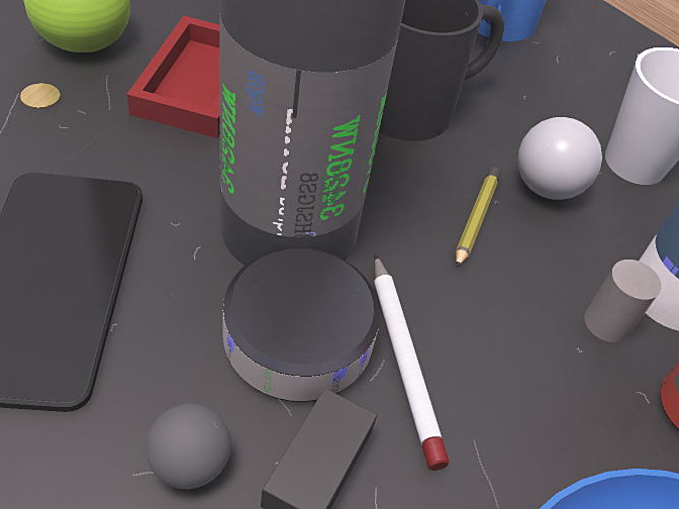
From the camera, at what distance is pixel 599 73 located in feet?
2.125

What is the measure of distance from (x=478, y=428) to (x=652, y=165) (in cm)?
25.3

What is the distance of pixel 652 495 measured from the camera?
36.5cm

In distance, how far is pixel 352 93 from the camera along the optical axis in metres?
0.365

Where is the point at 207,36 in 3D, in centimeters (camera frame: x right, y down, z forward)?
(-10.2, -16.8, 59.5)

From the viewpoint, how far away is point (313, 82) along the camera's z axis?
0.353m

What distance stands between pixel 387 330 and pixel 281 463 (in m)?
0.115

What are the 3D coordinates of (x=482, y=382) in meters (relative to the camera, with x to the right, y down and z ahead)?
(0.082, 0.073, 0.436)

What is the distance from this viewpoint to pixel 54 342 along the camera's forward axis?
0.411m

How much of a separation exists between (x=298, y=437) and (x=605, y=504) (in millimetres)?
152

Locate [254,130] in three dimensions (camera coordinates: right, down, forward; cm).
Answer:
(-4.3, -6.2, 38.4)

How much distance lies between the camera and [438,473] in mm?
397

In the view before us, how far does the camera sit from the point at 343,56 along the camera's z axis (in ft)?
1.130

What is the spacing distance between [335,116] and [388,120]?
0.186 m

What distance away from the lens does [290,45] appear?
13.33 inches

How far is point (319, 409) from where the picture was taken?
1.273 ft
